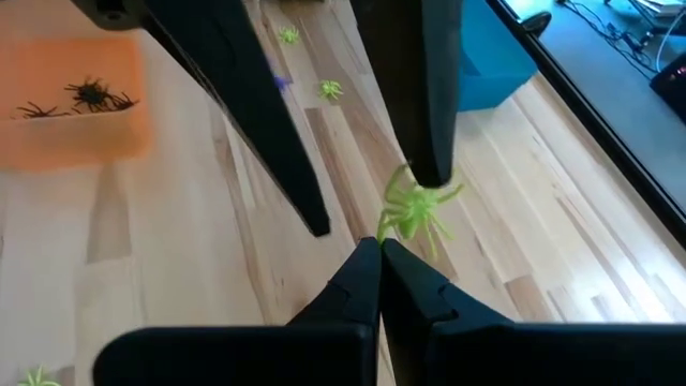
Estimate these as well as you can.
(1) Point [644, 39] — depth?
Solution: 281.9 cm
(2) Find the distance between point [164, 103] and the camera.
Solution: 35.6 cm
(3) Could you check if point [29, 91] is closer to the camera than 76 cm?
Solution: Yes
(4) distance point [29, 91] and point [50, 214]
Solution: 13.3 cm
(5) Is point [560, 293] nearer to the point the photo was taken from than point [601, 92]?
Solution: Yes
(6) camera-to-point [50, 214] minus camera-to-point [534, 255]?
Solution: -9.5 cm
